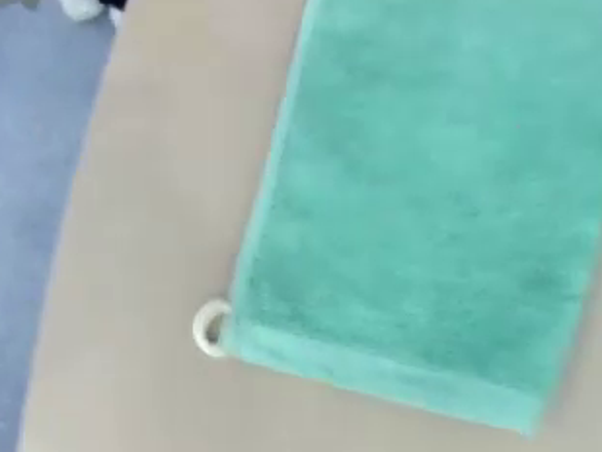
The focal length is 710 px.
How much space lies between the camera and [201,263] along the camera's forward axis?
0.387 metres

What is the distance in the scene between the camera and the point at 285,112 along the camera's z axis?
38.0cm

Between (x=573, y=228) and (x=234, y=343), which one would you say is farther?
(x=234, y=343)

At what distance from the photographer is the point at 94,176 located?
0.402 m

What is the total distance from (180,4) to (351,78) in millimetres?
112

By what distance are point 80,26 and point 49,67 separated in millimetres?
104

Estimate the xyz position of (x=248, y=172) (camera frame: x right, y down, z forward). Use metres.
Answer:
(-0.029, -0.029, 0.383)

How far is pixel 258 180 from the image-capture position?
0.382 meters

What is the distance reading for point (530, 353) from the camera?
0.351m

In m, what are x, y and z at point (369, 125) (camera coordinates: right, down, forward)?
(0.035, -0.053, 0.371)

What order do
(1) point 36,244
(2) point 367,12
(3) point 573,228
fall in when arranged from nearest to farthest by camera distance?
(3) point 573,228, (2) point 367,12, (1) point 36,244

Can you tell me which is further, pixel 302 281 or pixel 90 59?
pixel 90 59

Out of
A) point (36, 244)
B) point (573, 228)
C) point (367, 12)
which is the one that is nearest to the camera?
point (573, 228)

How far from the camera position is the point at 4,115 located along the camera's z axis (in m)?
1.404

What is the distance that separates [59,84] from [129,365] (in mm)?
1132

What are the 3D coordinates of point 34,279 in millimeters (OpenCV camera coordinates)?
(-547, 98, 1374)

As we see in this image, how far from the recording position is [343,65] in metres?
0.375

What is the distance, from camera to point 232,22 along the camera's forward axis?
0.389 metres

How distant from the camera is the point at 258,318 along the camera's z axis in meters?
0.379

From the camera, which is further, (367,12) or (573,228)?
(367,12)

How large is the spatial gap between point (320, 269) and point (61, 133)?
1142 millimetres

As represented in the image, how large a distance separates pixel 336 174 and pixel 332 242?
0.036 metres

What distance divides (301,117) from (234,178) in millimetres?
48
